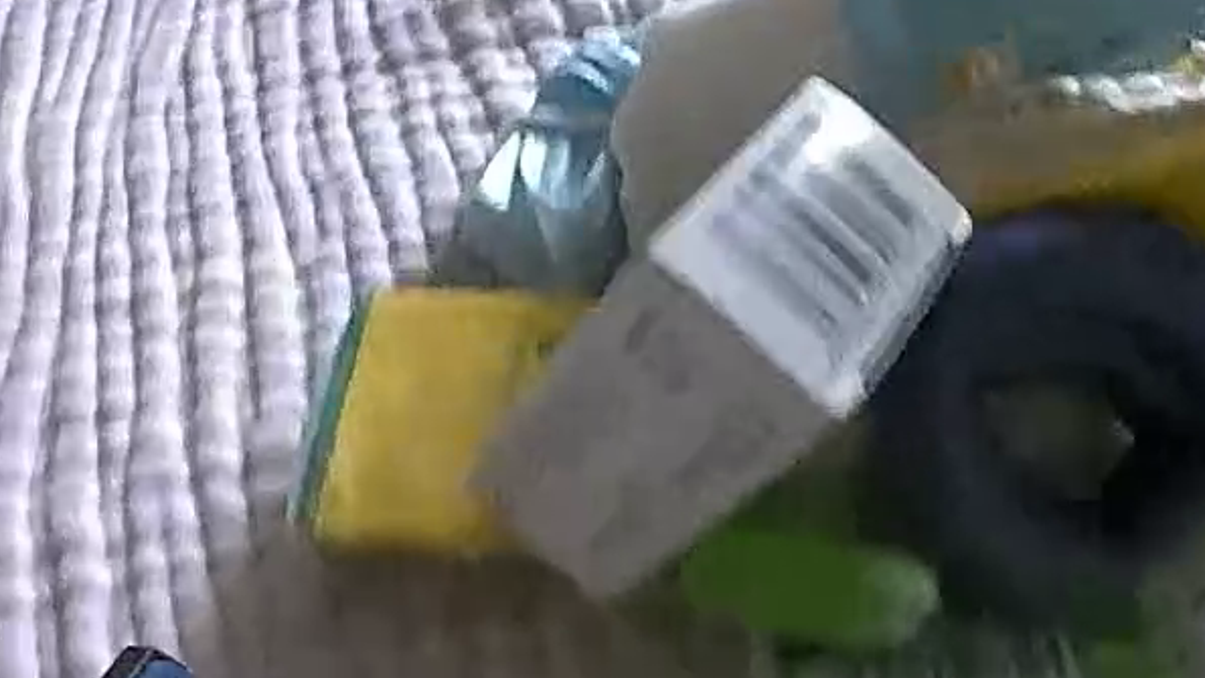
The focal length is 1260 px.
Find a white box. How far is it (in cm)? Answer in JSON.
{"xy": [752, 330], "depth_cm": 13.4}
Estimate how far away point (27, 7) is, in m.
0.369
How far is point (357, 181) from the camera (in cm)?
29.3
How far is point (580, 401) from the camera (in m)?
0.157
